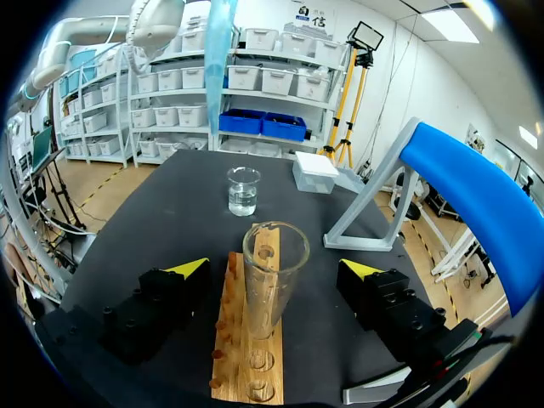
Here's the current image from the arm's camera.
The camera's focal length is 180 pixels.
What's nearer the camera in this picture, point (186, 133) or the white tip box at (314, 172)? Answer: the white tip box at (314, 172)
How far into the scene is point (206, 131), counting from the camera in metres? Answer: 1.65 meters
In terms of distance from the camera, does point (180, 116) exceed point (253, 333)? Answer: yes
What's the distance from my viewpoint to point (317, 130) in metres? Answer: 2.14 meters
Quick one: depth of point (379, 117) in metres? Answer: 1.92 meters
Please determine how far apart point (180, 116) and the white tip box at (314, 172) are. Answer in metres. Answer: 1.76 meters
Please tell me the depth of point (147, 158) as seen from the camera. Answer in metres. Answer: 1.83 meters
